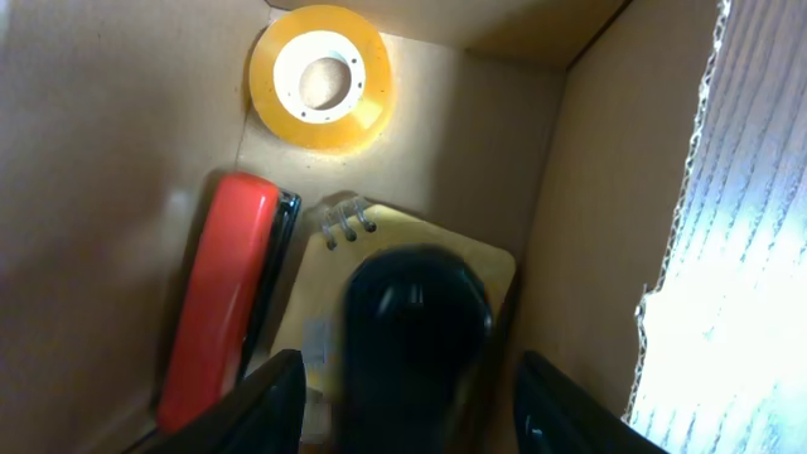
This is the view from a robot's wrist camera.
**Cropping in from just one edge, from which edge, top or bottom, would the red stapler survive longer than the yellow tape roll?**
top

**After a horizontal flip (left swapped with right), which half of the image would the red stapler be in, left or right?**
right

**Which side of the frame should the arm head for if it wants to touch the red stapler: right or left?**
left

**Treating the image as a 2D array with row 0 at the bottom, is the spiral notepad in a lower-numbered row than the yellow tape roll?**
yes

